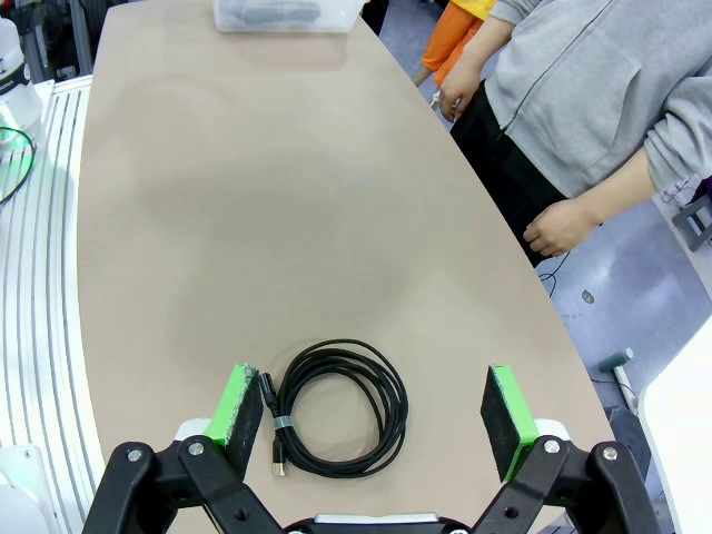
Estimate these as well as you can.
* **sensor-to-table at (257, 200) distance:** 49.8 cm
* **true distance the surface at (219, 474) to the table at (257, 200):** 45.2 cm
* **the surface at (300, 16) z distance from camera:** 67.9 cm
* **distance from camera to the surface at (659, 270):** 211.9 cm
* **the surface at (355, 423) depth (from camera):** 39.7 cm
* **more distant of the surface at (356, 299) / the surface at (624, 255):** The surface at (624, 255)
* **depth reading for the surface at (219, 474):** 8.1 cm
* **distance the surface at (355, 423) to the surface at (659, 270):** 262.7 cm
